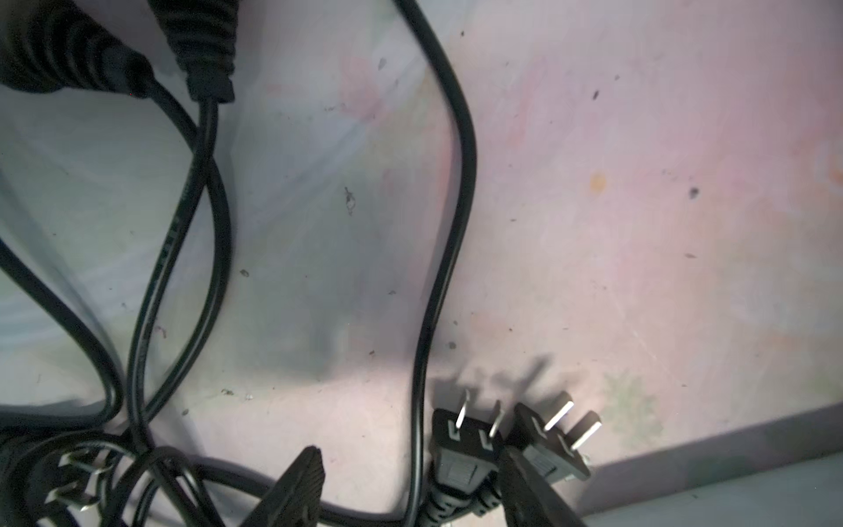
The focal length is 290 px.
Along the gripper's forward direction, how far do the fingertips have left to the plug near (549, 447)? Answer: 0.009 m or so.
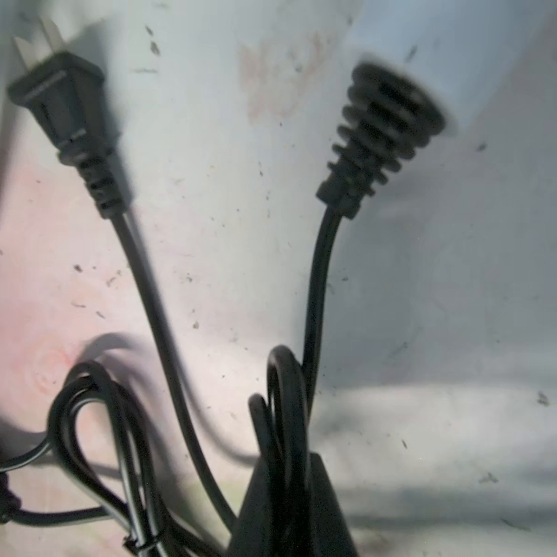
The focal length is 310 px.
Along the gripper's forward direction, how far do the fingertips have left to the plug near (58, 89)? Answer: 0.051 m or so.
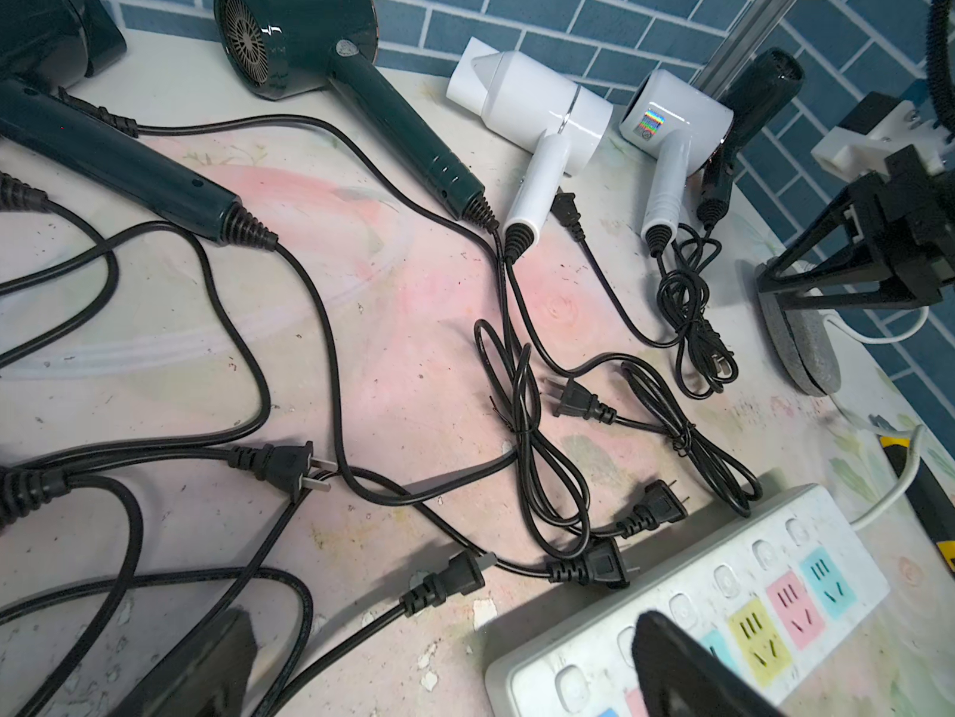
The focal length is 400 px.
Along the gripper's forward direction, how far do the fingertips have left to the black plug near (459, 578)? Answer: 0.072 m or so.
